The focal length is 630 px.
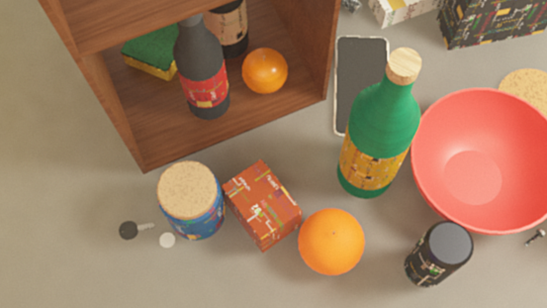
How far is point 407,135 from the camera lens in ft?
2.184

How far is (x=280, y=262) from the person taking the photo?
81.4 cm

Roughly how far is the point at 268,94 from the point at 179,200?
23.6 cm

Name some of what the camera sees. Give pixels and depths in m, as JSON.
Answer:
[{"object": "key", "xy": [133, 229], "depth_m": 0.829}]

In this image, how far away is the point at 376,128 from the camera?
65.6 centimetres

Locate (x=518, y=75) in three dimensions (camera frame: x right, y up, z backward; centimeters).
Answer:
(35.2, 11.2, -90.4)

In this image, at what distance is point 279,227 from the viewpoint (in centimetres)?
75.9

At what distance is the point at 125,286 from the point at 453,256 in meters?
0.406

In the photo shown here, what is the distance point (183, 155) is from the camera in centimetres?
86.3

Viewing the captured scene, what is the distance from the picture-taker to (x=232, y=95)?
89.5 centimetres

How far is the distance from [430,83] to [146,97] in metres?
0.407

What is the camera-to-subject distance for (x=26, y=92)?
907 millimetres

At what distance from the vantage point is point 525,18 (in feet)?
2.890

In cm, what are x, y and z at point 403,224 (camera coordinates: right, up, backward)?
(17.0, -9.2, -83.1)

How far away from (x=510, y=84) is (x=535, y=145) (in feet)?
0.372
